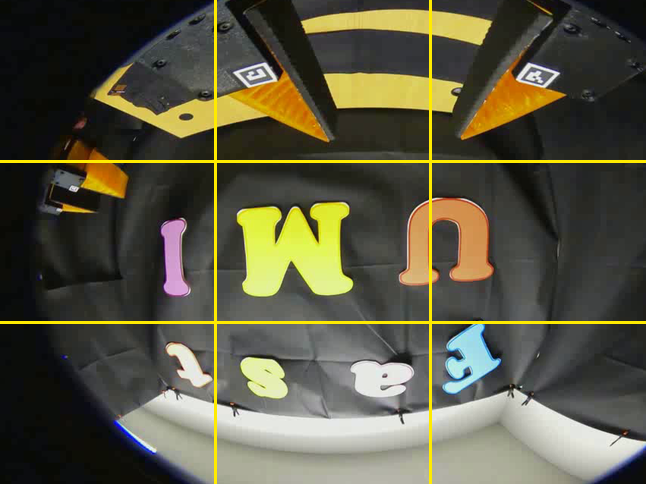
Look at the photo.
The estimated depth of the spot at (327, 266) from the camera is 26.5 inches.
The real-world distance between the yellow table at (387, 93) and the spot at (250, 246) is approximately 24.7 inches.
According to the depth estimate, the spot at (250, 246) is 28.2 inches from the camera.
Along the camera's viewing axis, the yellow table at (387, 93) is 20.7 inches out.
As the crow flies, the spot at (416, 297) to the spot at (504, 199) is 17.2 inches.
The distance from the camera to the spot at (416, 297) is 25.2 inches.
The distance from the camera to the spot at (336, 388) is 28.8 inches.
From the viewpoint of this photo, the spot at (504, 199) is 22.4 inches away.
